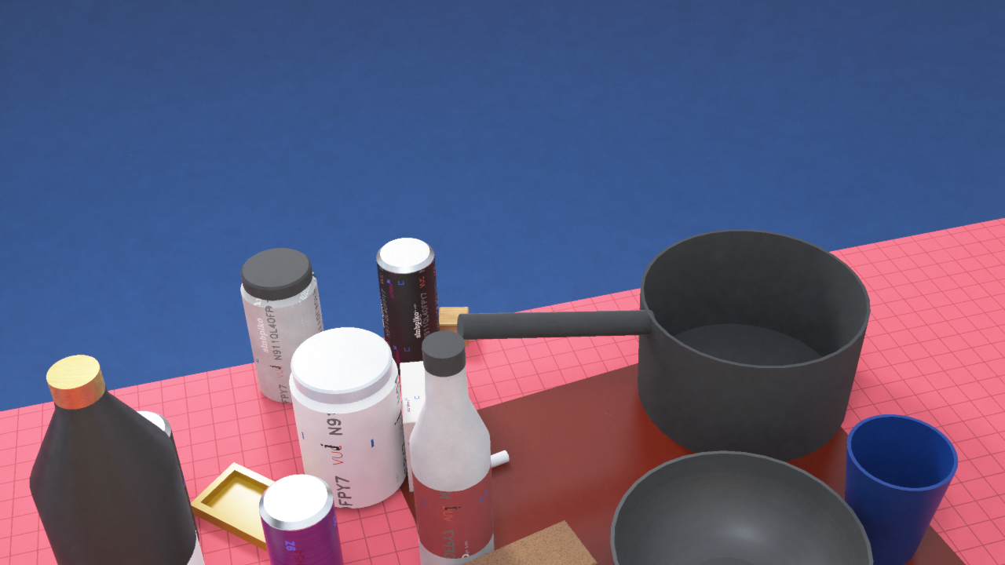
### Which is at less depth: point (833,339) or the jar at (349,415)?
the jar at (349,415)

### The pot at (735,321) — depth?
1201 mm

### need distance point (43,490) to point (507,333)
407 mm

